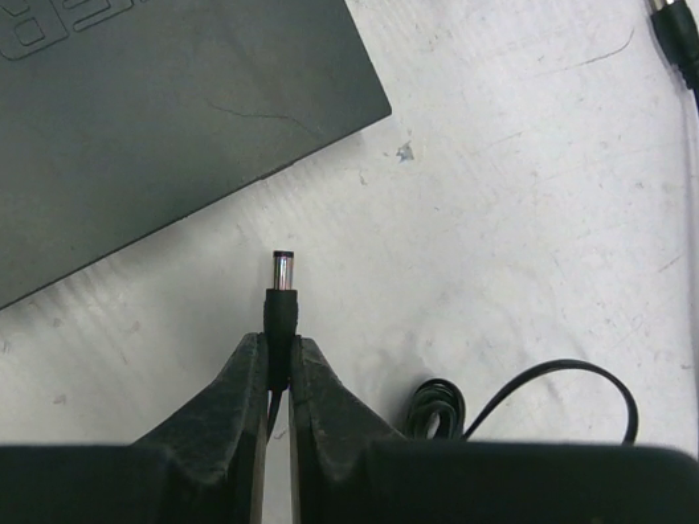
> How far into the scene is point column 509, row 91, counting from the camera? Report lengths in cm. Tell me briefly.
The camera is separated from point column 509, row 91 by 16.9cm.
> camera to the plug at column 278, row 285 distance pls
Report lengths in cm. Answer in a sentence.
The plug at column 278, row 285 lies at roughly 14.3cm from the camera.
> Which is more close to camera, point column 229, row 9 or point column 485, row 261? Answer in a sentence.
Out of point column 229, row 9 and point column 485, row 261, closest to the camera is point column 229, row 9.
